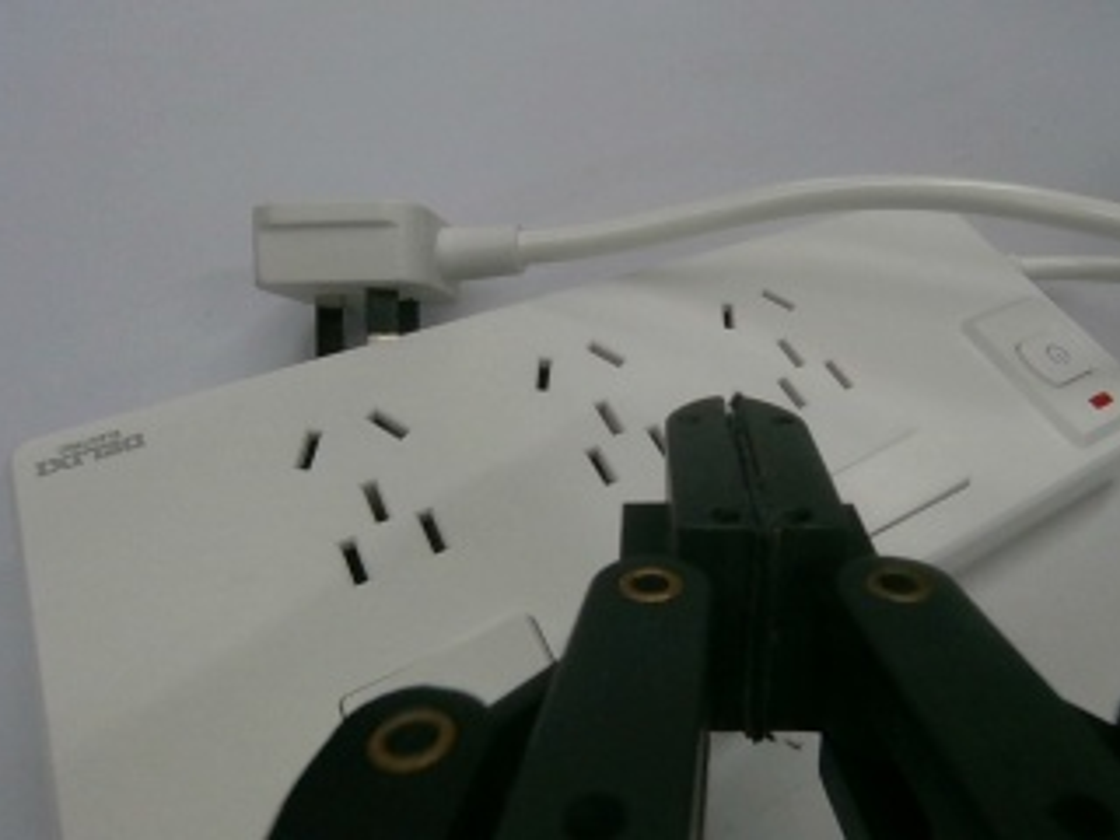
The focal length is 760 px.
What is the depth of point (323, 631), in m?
0.111
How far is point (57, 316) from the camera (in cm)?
16.7
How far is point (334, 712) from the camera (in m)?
0.105
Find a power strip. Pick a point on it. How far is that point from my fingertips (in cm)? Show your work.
Where the fingertips would meet: at (716, 471), depth: about 11.4 cm
Power strip: at (292, 526), depth: about 12.0 cm
Ahead = object depth - fingertip depth = 12.0 - 11.4 = 0.6 cm
Right of the fingertips: about -6.7 cm
Down from the fingertips: about 0.9 cm
Straight-line distance = sqrt(ahead^2 + right^2 + down^2) = sqrt(0.6^2 + (-6.7)^2 + 0.9^2) = 6.8 cm
